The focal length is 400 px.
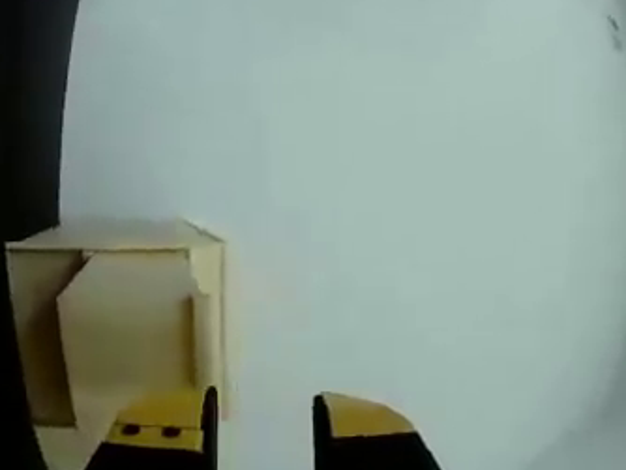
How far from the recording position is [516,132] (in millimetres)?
584

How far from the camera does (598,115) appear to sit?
0.737m

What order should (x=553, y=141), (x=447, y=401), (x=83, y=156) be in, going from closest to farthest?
(x=83, y=156)
(x=447, y=401)
(x=553, y=141)

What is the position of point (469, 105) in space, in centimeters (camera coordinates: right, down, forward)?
(23.3, -18.5, 52.8)

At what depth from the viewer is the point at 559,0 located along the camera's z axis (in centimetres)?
66.8

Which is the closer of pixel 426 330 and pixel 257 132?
pixel 257 132

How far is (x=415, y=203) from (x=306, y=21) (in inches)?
10.11

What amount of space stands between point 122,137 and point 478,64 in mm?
514

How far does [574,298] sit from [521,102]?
43.6cm

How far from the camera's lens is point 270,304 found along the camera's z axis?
41.2cm

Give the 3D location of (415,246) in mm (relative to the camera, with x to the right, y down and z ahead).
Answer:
(130, 15, 493)

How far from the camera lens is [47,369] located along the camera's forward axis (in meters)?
0.138

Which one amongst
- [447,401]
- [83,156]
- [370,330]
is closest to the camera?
[83,156]

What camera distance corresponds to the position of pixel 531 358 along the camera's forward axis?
2.165ft

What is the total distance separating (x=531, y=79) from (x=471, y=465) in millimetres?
717

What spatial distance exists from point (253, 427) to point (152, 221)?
257 millimetres

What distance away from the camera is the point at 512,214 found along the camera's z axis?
58.8cm

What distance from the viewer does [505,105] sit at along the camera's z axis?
1.866ft

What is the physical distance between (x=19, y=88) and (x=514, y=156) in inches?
25.54

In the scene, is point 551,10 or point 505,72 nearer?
point 505,72

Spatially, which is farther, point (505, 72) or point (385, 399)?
point (505, 72)

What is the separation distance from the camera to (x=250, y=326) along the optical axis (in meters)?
0.403

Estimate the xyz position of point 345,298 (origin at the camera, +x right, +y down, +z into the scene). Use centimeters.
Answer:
(3.8, 7.3, 45.2)
